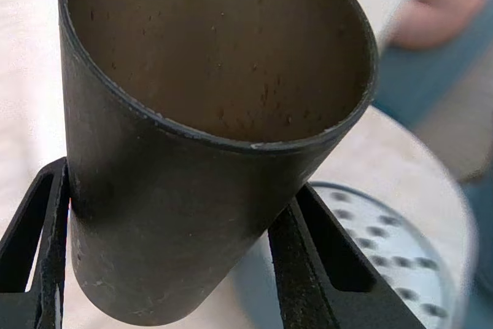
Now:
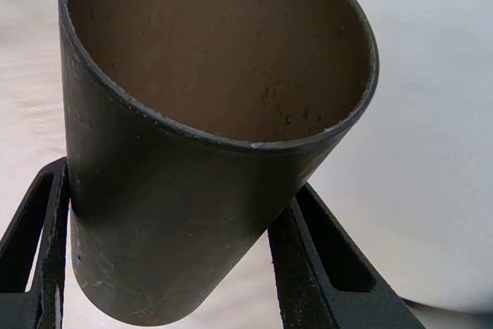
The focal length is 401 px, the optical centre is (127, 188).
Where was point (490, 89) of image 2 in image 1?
hidden
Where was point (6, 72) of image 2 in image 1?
out of view
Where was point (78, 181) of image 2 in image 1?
on the gripper
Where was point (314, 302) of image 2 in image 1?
on the gripper
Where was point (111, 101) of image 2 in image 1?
on the gripper
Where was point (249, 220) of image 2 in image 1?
on the gripper
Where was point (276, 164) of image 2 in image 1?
on the gripper
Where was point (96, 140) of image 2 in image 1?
on the gripper
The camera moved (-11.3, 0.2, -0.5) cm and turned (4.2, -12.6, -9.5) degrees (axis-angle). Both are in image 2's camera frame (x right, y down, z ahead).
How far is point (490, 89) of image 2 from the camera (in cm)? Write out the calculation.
In image 1: hidden, so can't triangulate
Depth by eye ≈ 18.5 cm
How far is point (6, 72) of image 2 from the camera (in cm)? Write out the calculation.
In image 1: out of view, so can't triangulate
Depth by eye ≈ 47.0 cm
